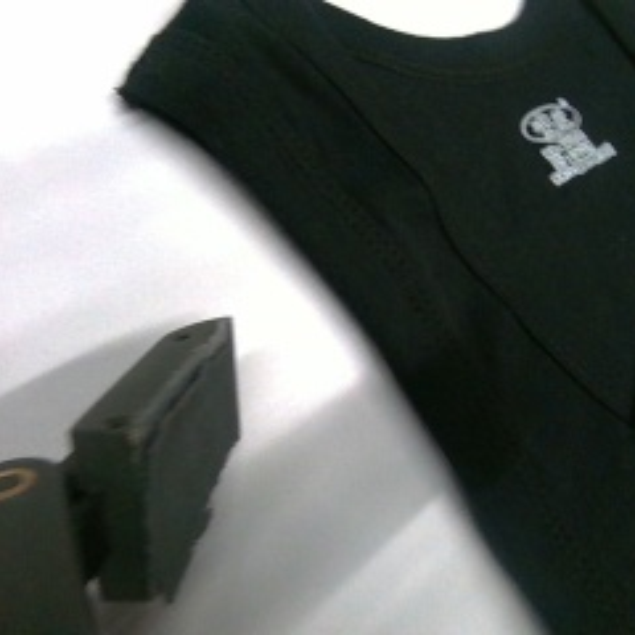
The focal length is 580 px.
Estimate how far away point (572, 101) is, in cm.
17.3
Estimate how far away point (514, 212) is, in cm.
14.9
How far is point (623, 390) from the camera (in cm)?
14.2
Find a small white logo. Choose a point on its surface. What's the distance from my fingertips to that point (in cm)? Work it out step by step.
Where the fingertips would meet: pixel (435, 355), depth ~ 11.4 cm
Small white logo: pixel (567, 138), depth ~ 16.7 cm
Ahead = object depth - fingertip depth = 16.7 - 11.4 = 5.3 cm
Right of the fingertips ~ 4.3 cm
Down from the fingertips ~ -6.0 cm
Straight-line distance = sqrt(ahead**2 + right**2 + down**2) = sqrt(5.3**2 + 4.3**2 + (-6.0)**2) = 9.1 cm
